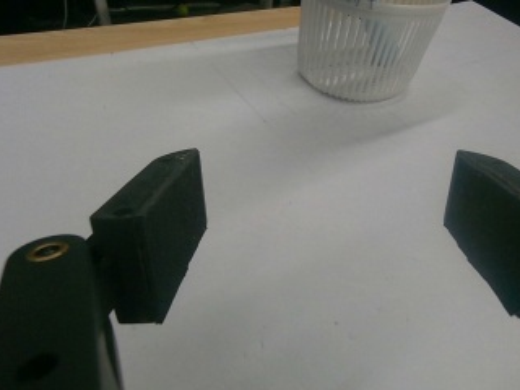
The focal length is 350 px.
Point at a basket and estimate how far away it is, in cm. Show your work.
Location: (371, 49)
Endpoints: (298, 51), (424, 51)
Size in the image = 424 - 298 = 126 px
Actual size ≈ 11.9 cm
Depth = focal length × actual size / size in the image = 350 × 11.9 / 126 = 33.1 cm
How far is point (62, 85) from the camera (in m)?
0.291
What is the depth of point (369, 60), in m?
0.311
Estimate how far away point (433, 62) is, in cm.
44.0
